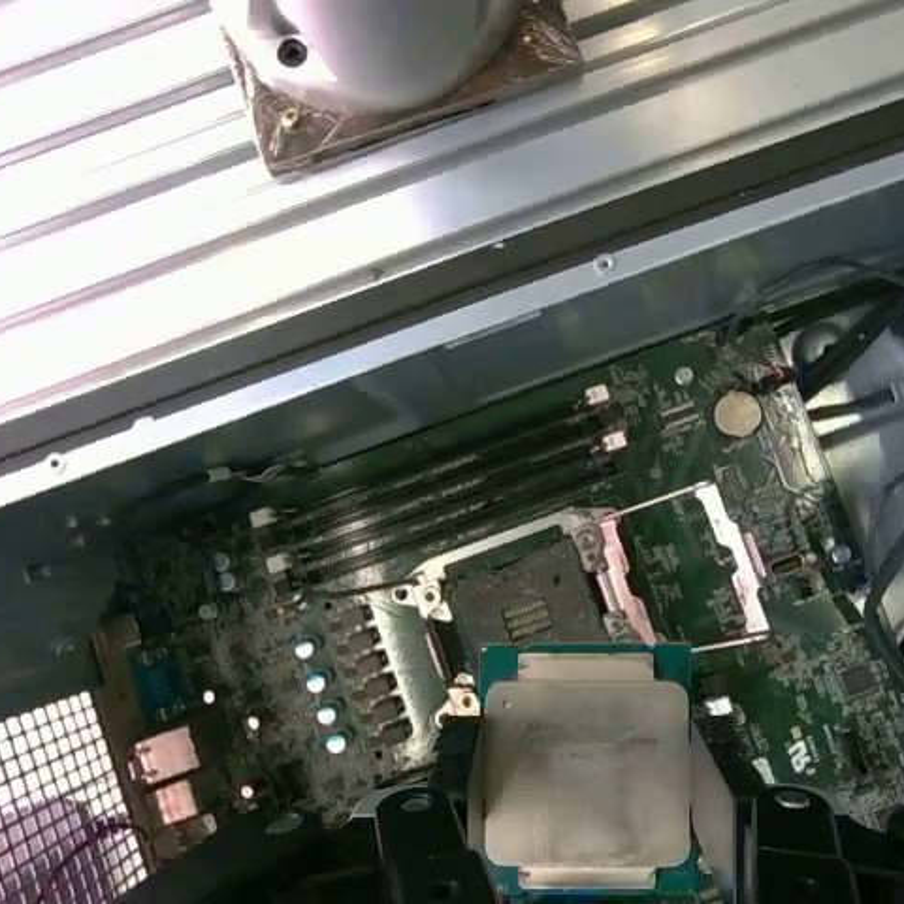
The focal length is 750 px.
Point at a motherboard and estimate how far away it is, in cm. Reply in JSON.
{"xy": [290, 641], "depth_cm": 31.8}
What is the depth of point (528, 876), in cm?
15.6
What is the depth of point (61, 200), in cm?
35.6
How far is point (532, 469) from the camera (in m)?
0.319
